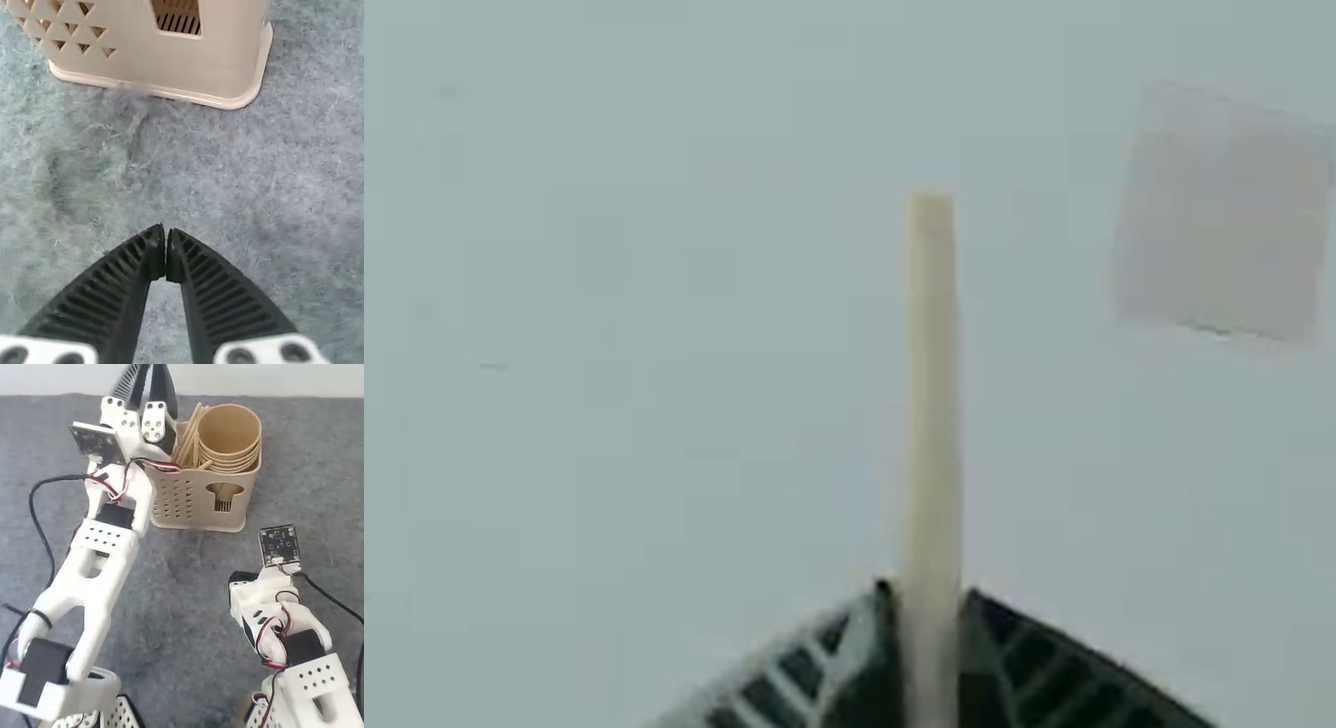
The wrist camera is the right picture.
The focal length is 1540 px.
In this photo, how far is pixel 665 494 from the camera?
352mm

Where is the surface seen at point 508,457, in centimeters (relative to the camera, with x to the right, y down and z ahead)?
(-7.3, 2.0, 34.9)

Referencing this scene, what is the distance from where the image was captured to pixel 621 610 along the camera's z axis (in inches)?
13.88

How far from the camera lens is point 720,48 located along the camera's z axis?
1.150 ft

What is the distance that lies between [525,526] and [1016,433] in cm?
11.2

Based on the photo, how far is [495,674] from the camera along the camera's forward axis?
351 millimetres

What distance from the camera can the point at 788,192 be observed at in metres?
0.353

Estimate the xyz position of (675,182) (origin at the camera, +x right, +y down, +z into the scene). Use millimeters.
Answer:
(-38, -41, 350)

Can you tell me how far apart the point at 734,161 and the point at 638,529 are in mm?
85

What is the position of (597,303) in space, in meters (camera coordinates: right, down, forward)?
(-0.055, -0.013, 0.350)

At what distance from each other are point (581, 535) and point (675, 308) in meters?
0.054

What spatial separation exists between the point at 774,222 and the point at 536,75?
5.9 cm

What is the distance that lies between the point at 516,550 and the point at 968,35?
0.154 m

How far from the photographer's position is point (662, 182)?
1.149 feet

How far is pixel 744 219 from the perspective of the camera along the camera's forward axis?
352mm

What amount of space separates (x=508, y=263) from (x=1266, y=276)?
6.96 inches

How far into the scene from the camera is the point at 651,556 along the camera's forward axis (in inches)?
13.88

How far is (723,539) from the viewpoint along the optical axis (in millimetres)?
354
